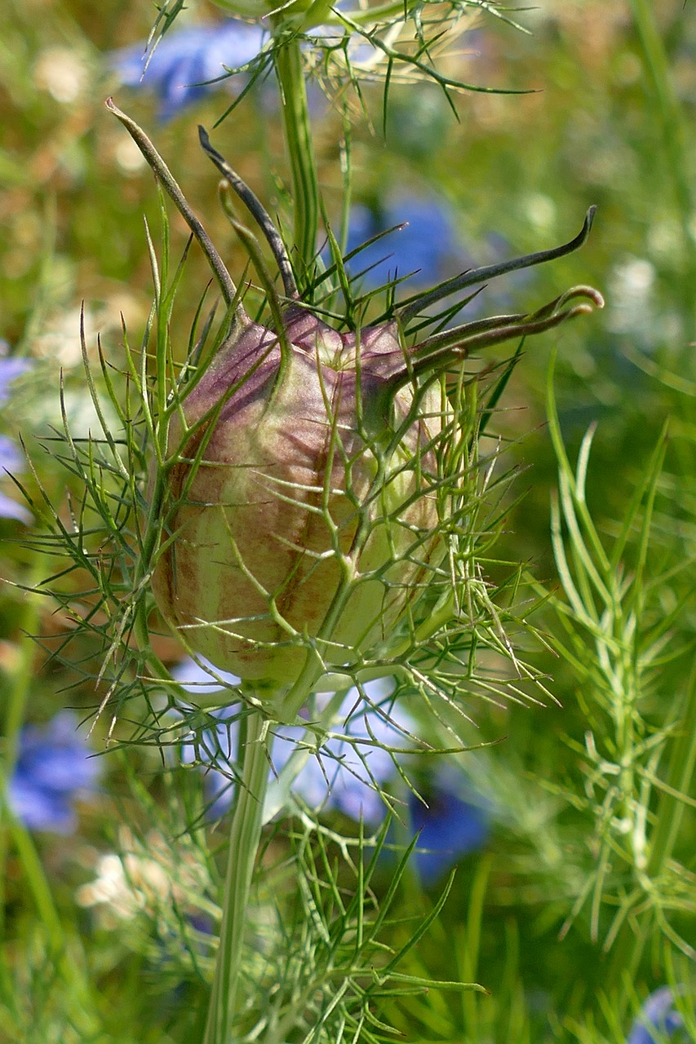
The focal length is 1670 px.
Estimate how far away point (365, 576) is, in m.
0.123
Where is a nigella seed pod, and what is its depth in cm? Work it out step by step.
Position in the image: (312, 472)
Edges: (258, 689), (338, 263)
Size in pixels = sqrt((338 - 258)^2 + (689 - 263)^2) = 433 px
Physical size ≈ 3.2 cm
Depth = focal length * physical size / size in pixels = 1670 * 3.2 / 433 = 12.3 cm
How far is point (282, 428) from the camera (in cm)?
12.2
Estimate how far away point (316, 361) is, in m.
0.122
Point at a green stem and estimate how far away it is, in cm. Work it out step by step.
Position in the image: (299, 150)
Edges: (280, 15), (301, 293)
Size in pixels = sqrt((301 - 280)^2 + (293 - 15)^2) = 279 px
Physical size ≈ 2.3 cm
Depth = focal length * physical size / size in pixels = 1670 * 2.3 / 279 = 13.8 cm
